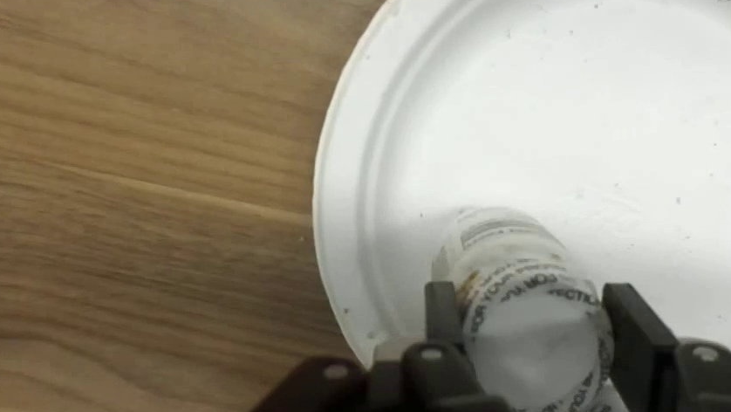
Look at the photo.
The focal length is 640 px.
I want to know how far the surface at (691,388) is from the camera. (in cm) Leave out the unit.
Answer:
10.6
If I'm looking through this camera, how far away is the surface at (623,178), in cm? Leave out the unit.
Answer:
23.4
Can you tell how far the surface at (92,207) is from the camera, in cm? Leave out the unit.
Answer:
24.7
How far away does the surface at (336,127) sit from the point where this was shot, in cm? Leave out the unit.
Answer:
21.2
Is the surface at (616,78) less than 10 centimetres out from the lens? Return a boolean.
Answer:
False
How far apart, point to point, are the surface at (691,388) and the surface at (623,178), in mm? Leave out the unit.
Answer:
142
